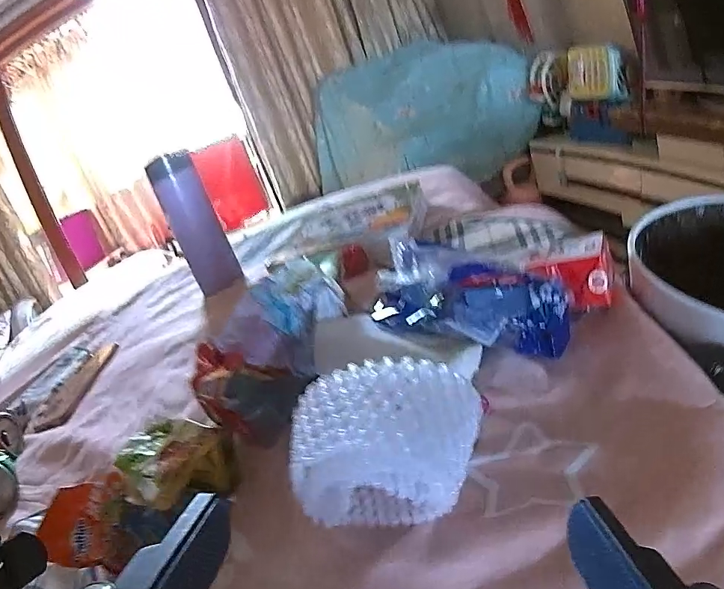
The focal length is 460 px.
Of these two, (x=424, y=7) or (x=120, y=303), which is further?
(x=424, y=7)

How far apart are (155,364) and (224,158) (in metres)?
2.90

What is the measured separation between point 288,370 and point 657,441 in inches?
7.34

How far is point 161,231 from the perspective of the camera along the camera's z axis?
3168 millimetres

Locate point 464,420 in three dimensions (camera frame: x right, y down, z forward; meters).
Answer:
(0.037, 0.045, 0.160)

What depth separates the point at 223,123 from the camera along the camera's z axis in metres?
2.82

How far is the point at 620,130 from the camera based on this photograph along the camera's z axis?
3.654ft

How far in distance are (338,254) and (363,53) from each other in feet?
6.88

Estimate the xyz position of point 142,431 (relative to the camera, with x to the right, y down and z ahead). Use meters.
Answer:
(-0.175, 0.101, 0.322)

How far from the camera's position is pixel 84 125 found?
2494 mm

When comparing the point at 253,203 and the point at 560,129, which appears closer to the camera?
the point at 560,129

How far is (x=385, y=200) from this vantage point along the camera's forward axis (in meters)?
0.53

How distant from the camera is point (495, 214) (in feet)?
1.42

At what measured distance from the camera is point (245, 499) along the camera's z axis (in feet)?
0.69

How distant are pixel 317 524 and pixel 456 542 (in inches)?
2.59

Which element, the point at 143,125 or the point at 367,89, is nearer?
the point at 367,89

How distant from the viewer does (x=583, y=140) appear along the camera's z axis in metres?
1.28

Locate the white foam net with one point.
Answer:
(387, 442)

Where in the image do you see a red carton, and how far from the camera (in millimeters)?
(580, 276), 225 millimeters
